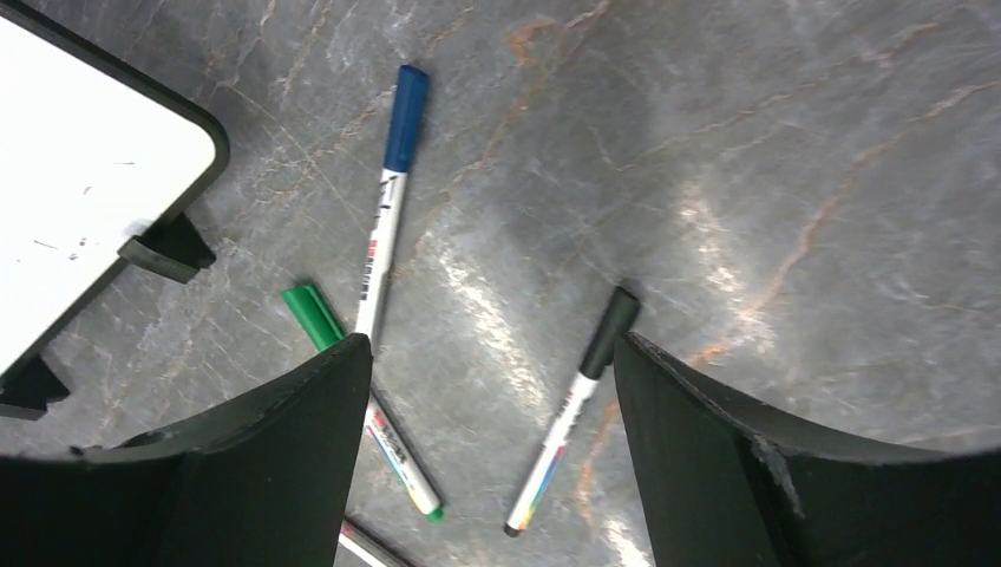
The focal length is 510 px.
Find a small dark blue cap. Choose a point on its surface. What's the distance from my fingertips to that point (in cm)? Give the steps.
Where the fingertips would meet: at (494, 344), depth: about 14.9 cm
Small dark blue cap: at (411, 83), depth: about 20.0 cm
Forward = object depth - fingertip depth = 20.0 - 14.9 = 5.1 cm
Right of the fingertips: about -3.3 cm
Down from the fingertips: about -9.7 cm
Distance = sqrt(forward^2 + right^2 + down^2) = sqrt(5.1^2 + (-3.3)^2 + (-9.7)^2) = 11.4 cm
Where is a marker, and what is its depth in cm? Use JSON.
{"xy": [623, 304], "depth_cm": 20.7}
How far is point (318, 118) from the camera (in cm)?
22.2
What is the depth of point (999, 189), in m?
0.178
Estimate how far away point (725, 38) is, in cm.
18.2
